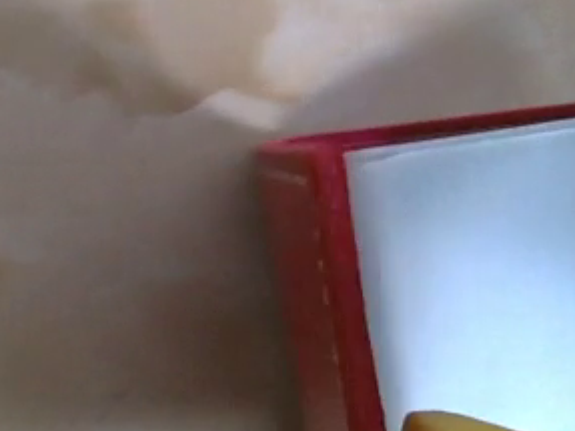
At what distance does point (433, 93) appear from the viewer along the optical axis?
0.581 ft

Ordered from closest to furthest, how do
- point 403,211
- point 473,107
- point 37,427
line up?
point 37,427 < point 403,211 < point 473,107

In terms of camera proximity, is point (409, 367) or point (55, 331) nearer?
point (55, 331)

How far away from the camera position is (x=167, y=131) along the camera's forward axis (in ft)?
0.450

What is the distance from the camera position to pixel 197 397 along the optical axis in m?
0.143

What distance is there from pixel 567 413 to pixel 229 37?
0.305 feet

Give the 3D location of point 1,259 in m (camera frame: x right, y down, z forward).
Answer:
(-0.045, 0.007, 0.120)

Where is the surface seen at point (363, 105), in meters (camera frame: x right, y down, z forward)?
(0.015, -0.023, 0.165)

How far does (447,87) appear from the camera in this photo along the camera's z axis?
18.0 cm

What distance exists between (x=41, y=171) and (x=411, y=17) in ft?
0.296

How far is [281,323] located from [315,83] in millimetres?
47

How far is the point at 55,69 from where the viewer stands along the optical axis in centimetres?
12.4

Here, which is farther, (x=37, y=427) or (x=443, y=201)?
(x=443, y=201)

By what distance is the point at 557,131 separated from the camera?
0.150 metres

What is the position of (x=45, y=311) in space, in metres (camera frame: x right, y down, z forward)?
(-0.039, 0.016, 0.125)

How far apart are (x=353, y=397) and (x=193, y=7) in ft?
0.236

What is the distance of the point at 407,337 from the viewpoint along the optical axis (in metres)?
0.146

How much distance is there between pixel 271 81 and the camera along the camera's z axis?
15.1 cm

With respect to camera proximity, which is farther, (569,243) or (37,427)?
(569,243)

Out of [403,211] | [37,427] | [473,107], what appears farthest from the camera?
[473,107]

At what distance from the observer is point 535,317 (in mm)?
154

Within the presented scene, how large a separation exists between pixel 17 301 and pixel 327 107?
0.237ft
